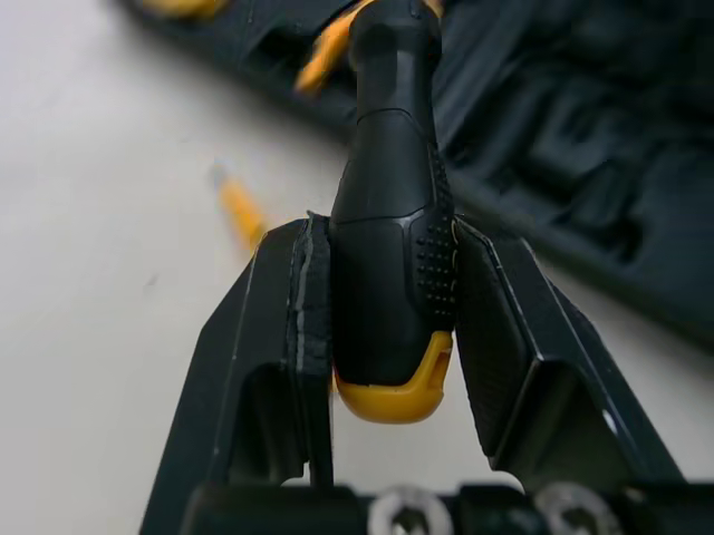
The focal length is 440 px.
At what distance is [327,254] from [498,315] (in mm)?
29

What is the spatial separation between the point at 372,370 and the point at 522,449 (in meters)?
0.027

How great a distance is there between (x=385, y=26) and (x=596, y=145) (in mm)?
150

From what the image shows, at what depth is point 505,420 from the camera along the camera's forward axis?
6.4cm

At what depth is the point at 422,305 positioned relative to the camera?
0.253 ft

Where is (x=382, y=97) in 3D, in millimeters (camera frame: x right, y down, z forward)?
(5, -37, 96)

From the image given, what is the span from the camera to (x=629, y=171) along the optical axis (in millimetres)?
201

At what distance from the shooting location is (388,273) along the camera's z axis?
0.257 feet

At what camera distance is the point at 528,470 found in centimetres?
6.5

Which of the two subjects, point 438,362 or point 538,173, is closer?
point 438,362

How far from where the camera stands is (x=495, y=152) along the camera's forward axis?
8.05 inches

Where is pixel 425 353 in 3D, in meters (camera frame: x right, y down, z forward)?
(0.012, 0.015, 0.077)

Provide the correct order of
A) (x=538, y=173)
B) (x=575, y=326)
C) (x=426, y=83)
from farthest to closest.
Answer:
(x=538, y=173) > (x=426, y=83) > (x=575, y=326)

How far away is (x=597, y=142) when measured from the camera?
20.6 centimetres

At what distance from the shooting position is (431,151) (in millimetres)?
92

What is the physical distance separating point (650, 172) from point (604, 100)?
4.3cm

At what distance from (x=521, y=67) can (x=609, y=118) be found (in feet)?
0.165

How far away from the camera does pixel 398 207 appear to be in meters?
0.082

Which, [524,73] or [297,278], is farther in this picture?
[524,73]

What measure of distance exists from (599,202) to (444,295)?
153 mm

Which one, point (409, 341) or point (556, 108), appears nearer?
point (409, 341)

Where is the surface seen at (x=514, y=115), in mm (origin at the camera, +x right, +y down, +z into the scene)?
(76, -73, 210)

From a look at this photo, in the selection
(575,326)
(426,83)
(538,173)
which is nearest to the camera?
(575,326)
